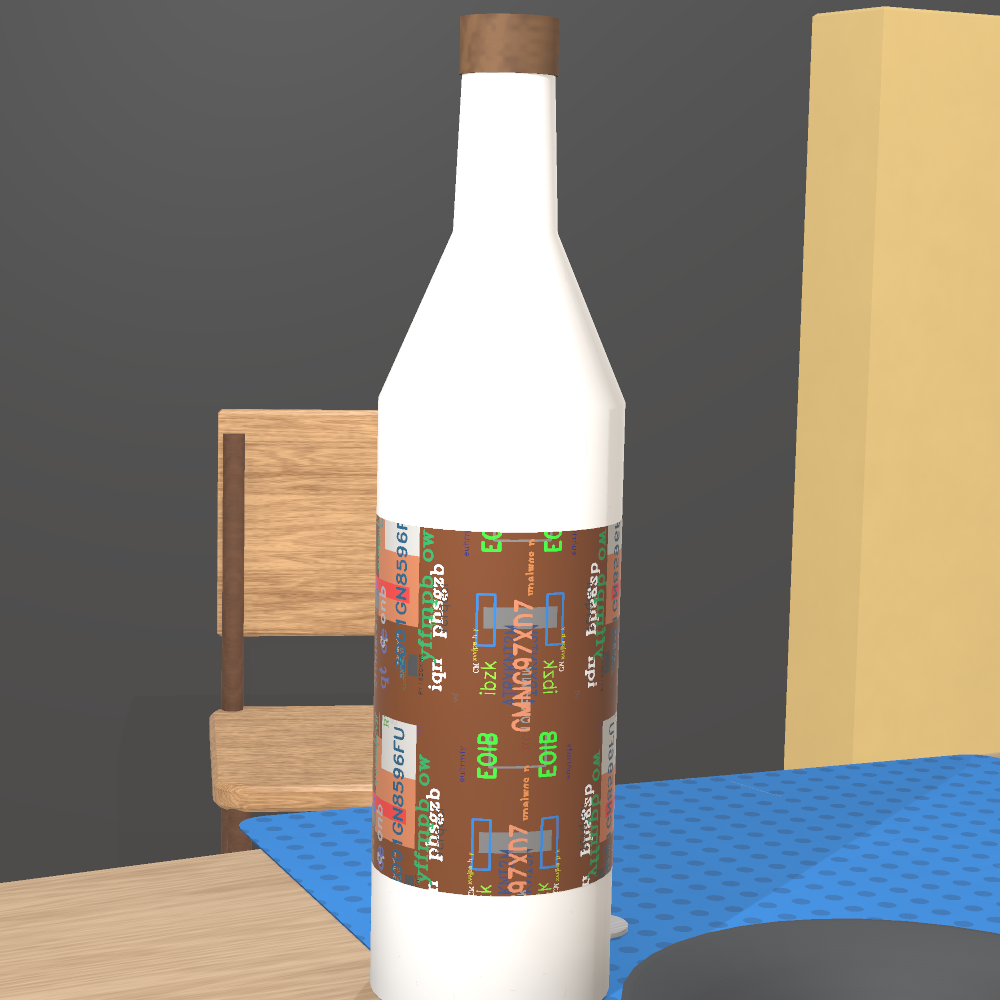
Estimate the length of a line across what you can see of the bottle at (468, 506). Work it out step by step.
True size ~ 7.4 cm
Edges: (377, 505), (621, 509)
Size in the image = sqrt((621 - 377)**2 + (509 - 505)**2) = 244 px
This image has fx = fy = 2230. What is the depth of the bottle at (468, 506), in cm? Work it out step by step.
Depth = focal length * true size / size in the image = 2230 * 7.4 / 244 = 67.6 cm
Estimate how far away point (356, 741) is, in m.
2.73
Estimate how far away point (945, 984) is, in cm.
68.8
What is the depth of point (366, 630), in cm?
290.4
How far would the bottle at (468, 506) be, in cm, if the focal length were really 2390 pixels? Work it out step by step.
Depth = focal length * true size / size in the image = 2390 * 7.4 / 244 = 72.5 cm
